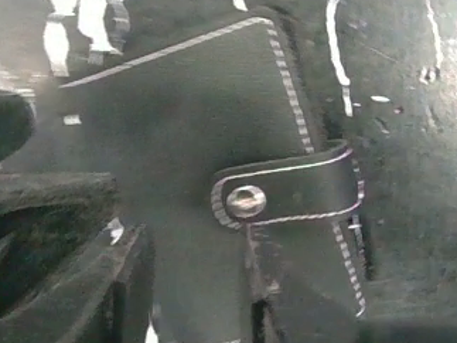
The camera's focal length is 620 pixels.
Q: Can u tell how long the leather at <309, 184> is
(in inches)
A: 1.8 inches
